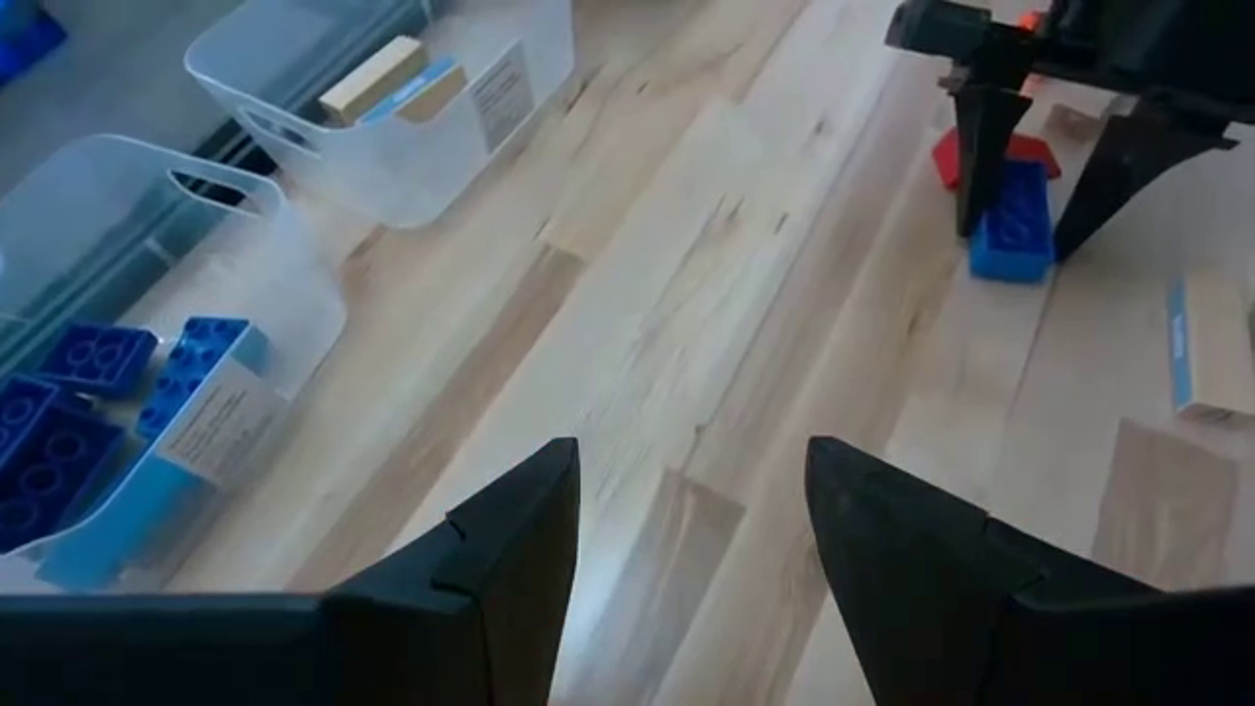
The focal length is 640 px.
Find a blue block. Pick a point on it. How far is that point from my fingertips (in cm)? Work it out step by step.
Where the fingertips would meet: at (692, 469), depth ~ 11.0 cm
Blue block: at (1012, 238), depth ~ 31.1 cm
Forward = object depth - fingertip depth = 31.1 - 11.0 = 20.1 cm
Right of the fingertips ~ 17.7 cm
Down from the fingertips ~ -7.8 cm
Total distance = sqrt(forward**2 + right**2 + down**2) = sqrt(20.1**2 + 17.7**2 + (-7.8)**2) = 27.9 cm
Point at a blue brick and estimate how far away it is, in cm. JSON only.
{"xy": [210, 334], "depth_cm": 31.4}
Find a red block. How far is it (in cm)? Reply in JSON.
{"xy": [1030, 150], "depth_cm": 35.3}
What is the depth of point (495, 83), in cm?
35.9
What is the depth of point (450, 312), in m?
0.340
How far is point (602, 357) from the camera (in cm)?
31.9
